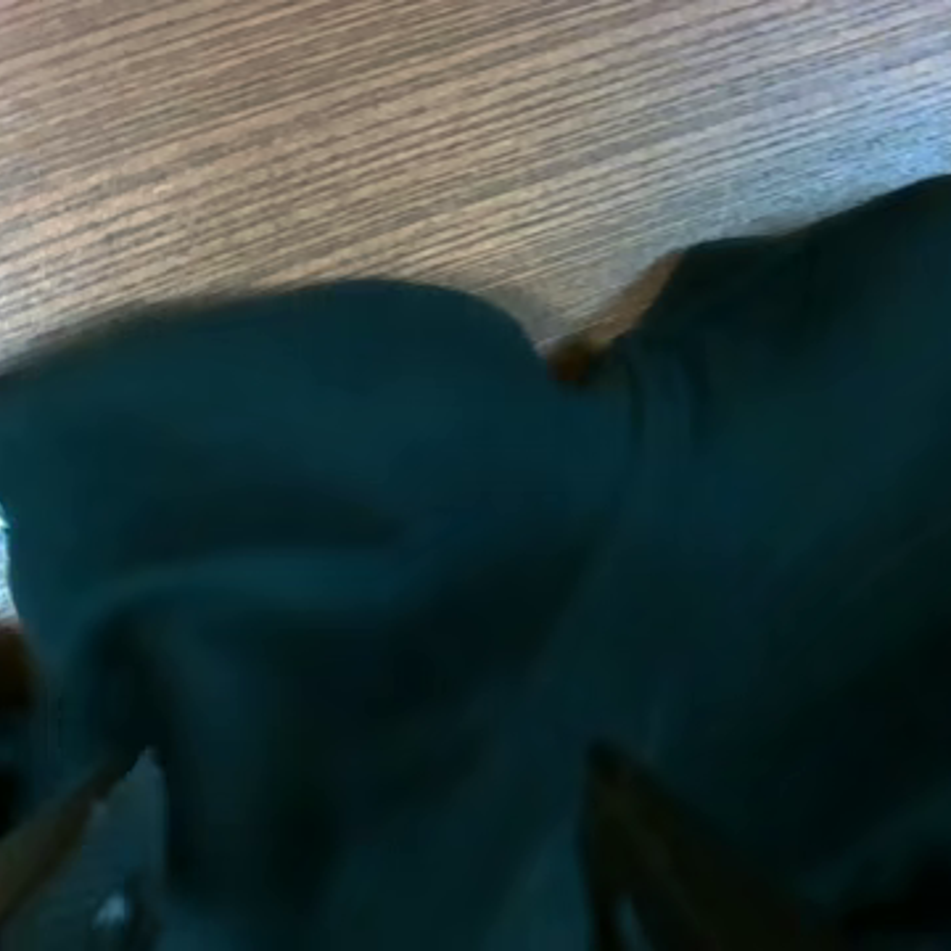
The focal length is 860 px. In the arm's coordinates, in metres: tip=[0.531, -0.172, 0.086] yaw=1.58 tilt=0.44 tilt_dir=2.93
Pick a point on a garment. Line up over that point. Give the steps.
Garment: pixel (814, 558)
Going straight down, the gripper lands at: (332, 621)
Gap right in the image ~ 0.109 m
Gap up in the image ~ 0.013 m
Image right, in the arm's axes = (cos(yaw), sin(yaw)) = (cos(1.58), sin(1.58)) = (-0.009, 1.000)
Image up, in the arm's axes = (-sin(yaw), cos(yaw)) = (-1.000, -0.009)
Move = gap right * image right + gap up * image up = 0.109 * (-0.009, 1.000) + 0.013 * (-1.000, -0.009) = (-0.014, 0.109) m
Goal = tip + move = (0.531, -0.172) + (-0.014, 0.109) = (0.517, -0.063) m
Length of the move = sqrt((-0.014)**2 + 0.109**2) = 0.110 m
Lined up before moving (within 0.02 m)? 0.110 >= 0.02, so no
